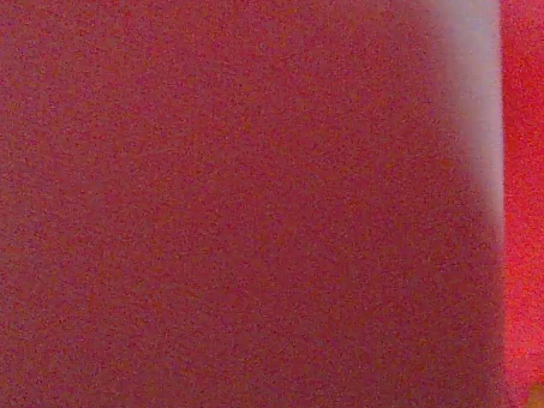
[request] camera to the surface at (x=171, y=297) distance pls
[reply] 5.5 centimeters
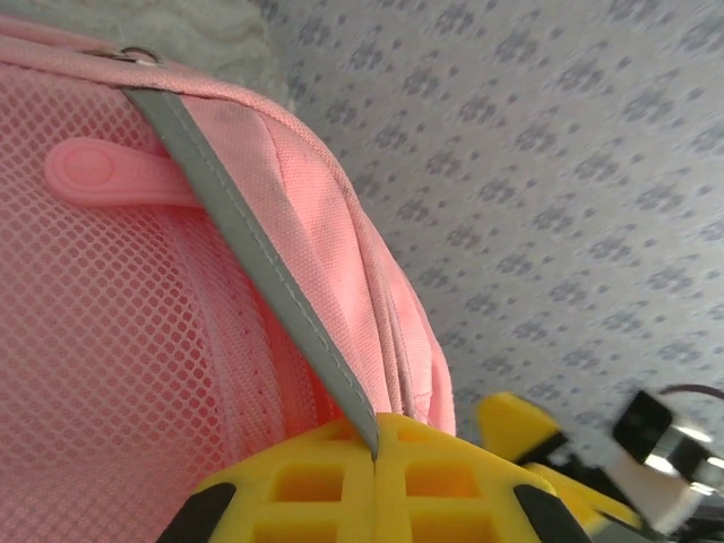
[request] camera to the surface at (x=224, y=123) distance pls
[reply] 9.8 centimeters
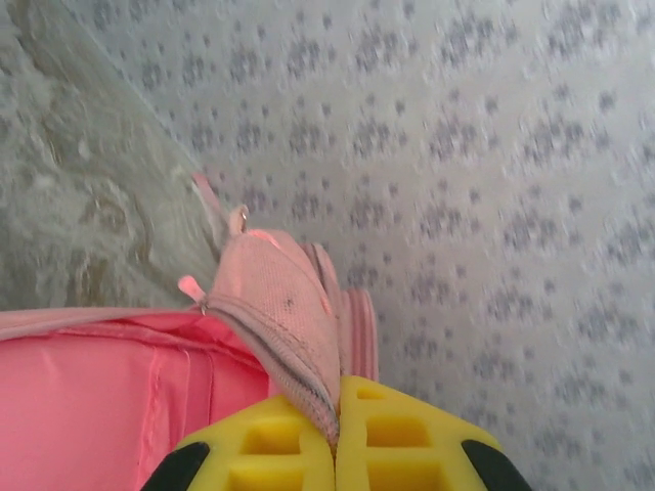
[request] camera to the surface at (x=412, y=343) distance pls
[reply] 51.1 centimeters
